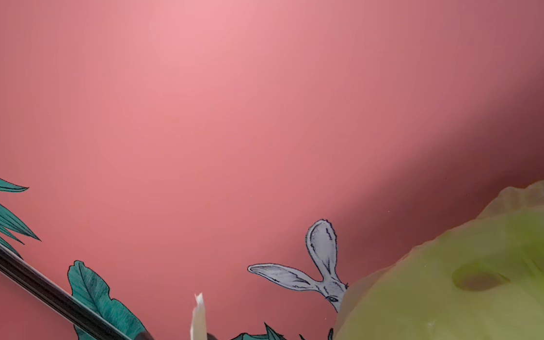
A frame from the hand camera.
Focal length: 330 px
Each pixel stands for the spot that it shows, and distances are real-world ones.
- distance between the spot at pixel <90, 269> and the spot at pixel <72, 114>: 35.5 cm
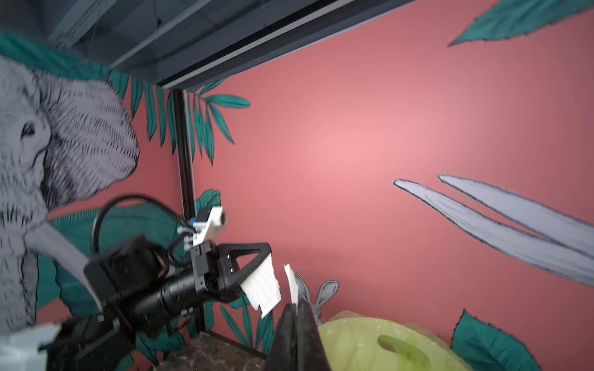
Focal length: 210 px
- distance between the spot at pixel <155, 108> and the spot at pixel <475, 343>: 113.8 cm
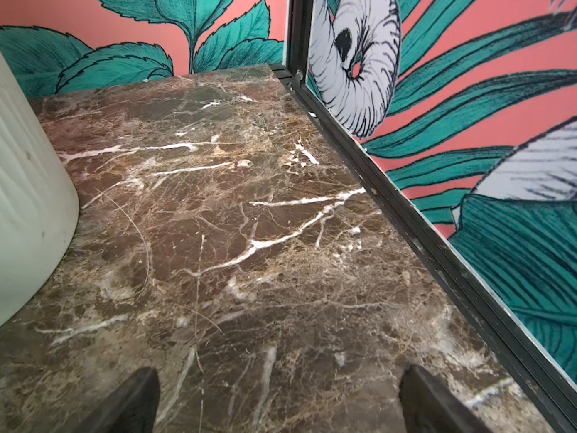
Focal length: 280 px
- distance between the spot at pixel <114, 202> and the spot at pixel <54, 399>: 15.4 cm
